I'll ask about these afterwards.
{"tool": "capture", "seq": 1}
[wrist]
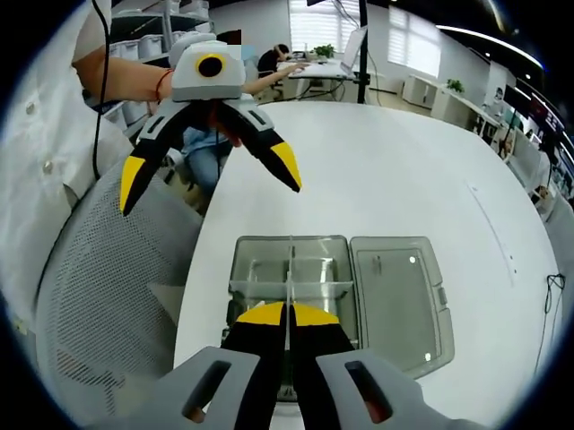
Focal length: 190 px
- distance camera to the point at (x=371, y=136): 16.6 inches
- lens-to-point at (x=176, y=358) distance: 5.8 inches
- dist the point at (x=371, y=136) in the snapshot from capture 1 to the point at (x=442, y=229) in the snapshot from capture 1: 11.8 inches
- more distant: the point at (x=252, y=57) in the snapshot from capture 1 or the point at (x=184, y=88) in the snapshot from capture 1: the point at (x=252, y=57) in the snapshot from capture 1
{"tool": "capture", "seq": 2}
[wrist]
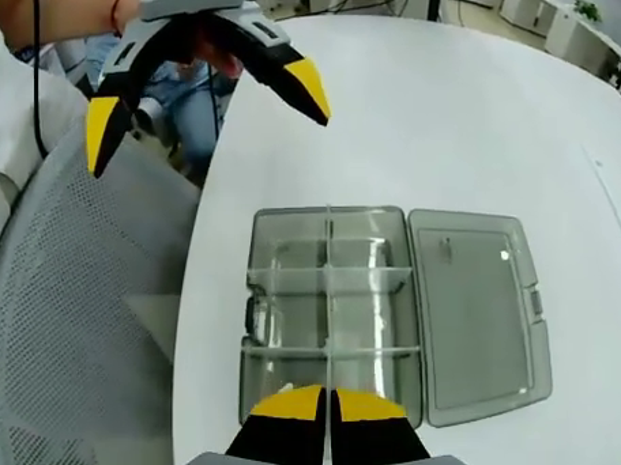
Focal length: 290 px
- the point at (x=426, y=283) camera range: 7.8 inches
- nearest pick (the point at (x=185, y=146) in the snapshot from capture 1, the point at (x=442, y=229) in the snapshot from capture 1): the point at (x=442, y=229) in the snapshot from capture 1
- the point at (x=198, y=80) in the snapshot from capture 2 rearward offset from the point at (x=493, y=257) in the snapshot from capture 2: 24.9 inches
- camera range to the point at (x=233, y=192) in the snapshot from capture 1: 12.3 inches
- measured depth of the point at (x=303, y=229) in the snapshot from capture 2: 9.4 inches
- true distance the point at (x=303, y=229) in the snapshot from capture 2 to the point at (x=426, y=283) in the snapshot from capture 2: 4.3 inches
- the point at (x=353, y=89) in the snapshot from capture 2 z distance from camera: 14.7 inches
